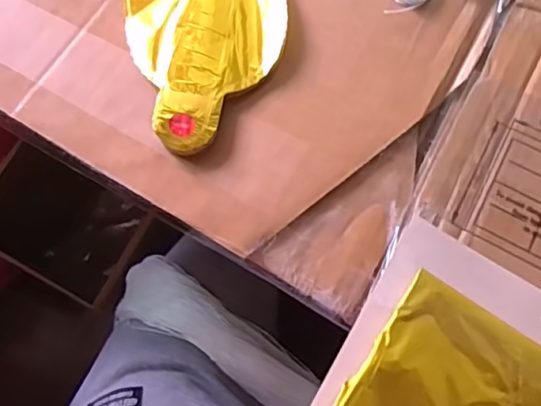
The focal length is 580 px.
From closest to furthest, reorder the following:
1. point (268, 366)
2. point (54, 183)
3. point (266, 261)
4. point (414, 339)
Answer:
point (414, 339), point (266, 261), point (268, 366), point (54, 183)

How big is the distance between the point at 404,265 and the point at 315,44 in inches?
6.02

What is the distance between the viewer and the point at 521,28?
0.386 metres

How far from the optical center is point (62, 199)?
1.185m

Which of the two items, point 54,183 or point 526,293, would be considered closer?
point 526,293

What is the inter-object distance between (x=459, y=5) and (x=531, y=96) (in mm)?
78

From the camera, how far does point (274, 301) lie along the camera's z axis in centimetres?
55.3

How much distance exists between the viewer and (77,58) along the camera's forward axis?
0.381 meters

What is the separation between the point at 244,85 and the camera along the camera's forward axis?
367 millimetres

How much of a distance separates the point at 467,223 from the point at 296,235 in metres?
0.100

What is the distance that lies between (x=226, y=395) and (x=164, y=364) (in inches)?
2.24

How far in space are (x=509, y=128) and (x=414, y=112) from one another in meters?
0.059

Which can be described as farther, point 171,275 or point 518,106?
point 171,275

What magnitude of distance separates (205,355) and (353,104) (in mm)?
262

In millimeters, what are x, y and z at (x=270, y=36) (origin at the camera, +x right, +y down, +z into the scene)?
(0, -107, 364)

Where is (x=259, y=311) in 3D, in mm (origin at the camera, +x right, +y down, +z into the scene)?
(-11, 97, 555)

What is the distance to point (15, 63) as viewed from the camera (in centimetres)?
38.1

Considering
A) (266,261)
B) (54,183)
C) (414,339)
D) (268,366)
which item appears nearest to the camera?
(414,339)

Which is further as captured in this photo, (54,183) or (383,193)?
(54,183)

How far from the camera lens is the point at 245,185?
355 mm

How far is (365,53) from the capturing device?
1.244 feet

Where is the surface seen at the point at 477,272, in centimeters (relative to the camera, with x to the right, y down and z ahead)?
(11.5, 3.7, 34.0)

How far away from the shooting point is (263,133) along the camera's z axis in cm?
36.3
